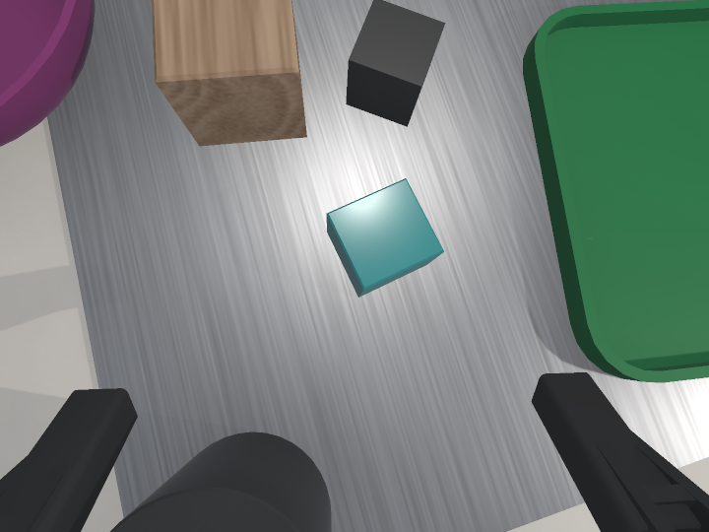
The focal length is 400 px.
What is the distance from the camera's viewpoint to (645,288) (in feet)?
0.521

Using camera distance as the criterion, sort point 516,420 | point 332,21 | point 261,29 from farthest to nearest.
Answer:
point 332,21 → point 516,420 → point 261,29

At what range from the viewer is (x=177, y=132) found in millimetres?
163

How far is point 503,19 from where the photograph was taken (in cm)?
18.1

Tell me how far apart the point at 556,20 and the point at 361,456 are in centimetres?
19.4

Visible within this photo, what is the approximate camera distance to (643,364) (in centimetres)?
15.4

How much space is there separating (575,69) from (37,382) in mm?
249

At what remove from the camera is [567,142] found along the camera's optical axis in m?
0.168

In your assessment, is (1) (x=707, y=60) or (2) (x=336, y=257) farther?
(1) (x=707, y=60)

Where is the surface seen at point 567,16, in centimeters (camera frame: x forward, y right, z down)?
(17.0, 9.1, -10.6)

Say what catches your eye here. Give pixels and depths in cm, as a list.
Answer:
- block (382,236): 13.2 cm
- tray (628,179): 16.7 cm

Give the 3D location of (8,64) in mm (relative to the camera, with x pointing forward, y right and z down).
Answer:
(160, -138, -81)

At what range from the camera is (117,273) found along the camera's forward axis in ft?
0.498

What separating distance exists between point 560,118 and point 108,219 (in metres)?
0.189

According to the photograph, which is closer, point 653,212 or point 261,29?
point 261,29

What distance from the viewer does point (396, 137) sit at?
6.60 inches

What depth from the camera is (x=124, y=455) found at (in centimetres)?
14.1

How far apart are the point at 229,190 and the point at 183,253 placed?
0.100 ft
